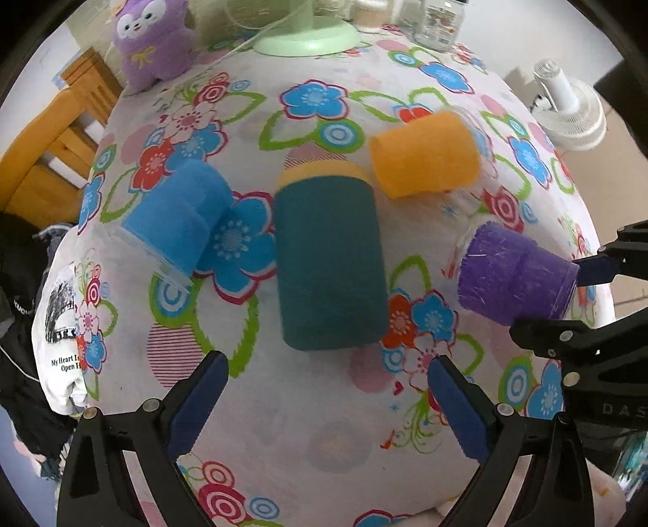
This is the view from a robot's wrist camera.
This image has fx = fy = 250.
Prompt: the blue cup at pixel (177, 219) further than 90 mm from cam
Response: yes

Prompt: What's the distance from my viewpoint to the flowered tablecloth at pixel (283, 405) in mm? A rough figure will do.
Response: Depth: 165 mm.

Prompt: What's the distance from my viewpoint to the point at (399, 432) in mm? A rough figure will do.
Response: That's 162 mm.

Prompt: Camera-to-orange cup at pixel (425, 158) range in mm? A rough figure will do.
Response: It's 148 mm away.

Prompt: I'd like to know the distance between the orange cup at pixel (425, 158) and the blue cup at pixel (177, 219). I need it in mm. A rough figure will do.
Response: The distance is about 170 mm.

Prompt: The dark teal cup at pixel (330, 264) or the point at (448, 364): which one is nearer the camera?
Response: The point at (448, 364).

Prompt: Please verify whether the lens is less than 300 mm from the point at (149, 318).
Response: yes

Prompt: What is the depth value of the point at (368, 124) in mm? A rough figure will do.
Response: Around 215 mm.

